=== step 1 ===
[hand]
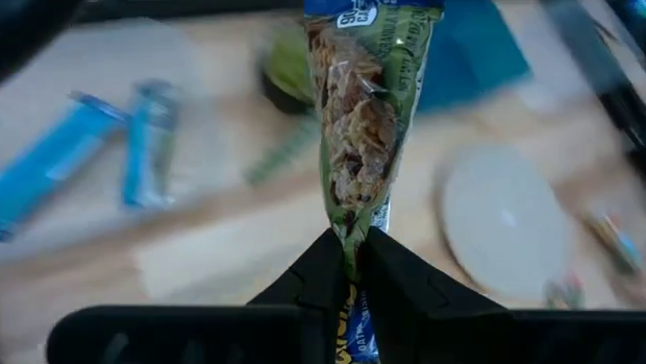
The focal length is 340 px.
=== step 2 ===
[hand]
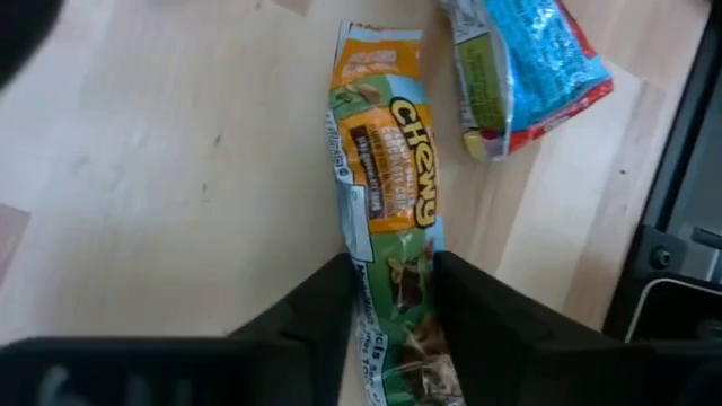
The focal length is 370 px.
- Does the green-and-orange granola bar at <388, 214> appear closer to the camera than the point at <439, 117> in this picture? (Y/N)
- Y
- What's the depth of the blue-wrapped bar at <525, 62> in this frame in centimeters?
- approximately 8.8 cm
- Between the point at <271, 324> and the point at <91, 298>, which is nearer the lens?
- the point at <271, 324>
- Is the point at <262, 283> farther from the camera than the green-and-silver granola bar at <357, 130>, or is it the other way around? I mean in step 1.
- the point at <262, 283>
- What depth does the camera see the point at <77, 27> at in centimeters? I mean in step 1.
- approximately 32.6 cm
